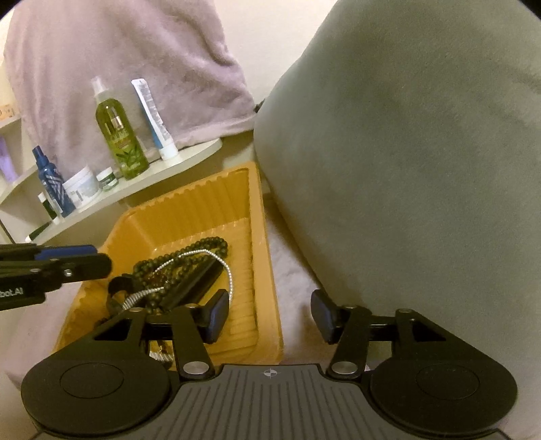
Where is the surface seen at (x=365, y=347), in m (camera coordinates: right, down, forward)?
(0.027, 0.033, 0.066)

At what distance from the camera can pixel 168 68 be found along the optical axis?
0.960 feet

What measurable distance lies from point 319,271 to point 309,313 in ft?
0.116

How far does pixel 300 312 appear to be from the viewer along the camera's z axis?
0.196 m

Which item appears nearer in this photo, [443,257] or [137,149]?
[443,257]

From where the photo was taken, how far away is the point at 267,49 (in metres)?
0.333

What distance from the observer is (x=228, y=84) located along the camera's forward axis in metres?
0.321

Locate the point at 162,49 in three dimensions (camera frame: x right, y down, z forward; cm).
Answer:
(-15.7, -26.4, 27.1)

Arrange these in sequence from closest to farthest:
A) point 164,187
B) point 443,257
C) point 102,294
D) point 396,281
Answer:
point 443,257 → point 396,281 → point 102,294 → point 164,187

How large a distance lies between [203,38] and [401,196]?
0.348m

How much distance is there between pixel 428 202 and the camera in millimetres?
104

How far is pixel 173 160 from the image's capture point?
331 millimetres

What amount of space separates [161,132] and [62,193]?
23.1cm

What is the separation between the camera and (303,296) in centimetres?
20.6

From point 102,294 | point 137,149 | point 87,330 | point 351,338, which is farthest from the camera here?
point 137,149

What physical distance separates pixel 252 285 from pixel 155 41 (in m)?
0.358

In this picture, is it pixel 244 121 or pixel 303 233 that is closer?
pixel 303 233

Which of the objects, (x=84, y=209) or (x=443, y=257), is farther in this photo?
(x=84, y=209)

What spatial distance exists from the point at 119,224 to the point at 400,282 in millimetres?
330

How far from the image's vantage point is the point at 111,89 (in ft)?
0.950

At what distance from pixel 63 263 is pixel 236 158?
0.325 meters

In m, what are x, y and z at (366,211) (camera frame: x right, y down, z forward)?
(0.053, -0.013, 0.139)

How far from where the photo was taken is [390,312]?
0.454 feet
